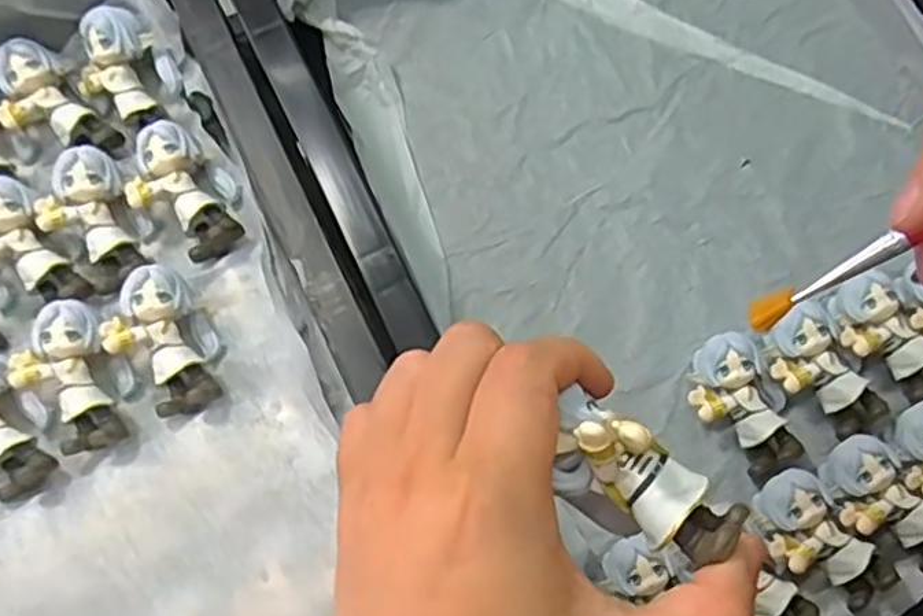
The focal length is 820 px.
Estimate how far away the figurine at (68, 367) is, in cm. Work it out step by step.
Endpoints: (50, 302), (93, 451)
Physical size ≈ 6.4 cm
Size in the image = sqrt((93 - 50)^2 + (451 - 302)^2) = 155 px
Distance from the camera = focal length * physical size / size in the image = 820 * 6.4 / 155 = 33.9 cm
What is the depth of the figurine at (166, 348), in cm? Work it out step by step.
Endpoints: (125, 278), (222, 396)
Physical size ≈ 6.4 cm
Size in the image = sqrt((222 - 125)^2 + (396 - 278)^2) = 153 px
Distance from the camera = focal length * physical size / size in the image = 820 * 6.4 / 153 = 34.3 cm
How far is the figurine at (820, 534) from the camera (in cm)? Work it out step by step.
Endpoints: (765, 483), (868, 604)
Physical size ≈ 6.7 cm
Size in the image = sqrt((868 - 765)^2 + (604 - 483)^2) = 159 px
Distance from the camera = focal length * physical size / size in the image = 820 * 6.7 / 159 = 34.6 cm
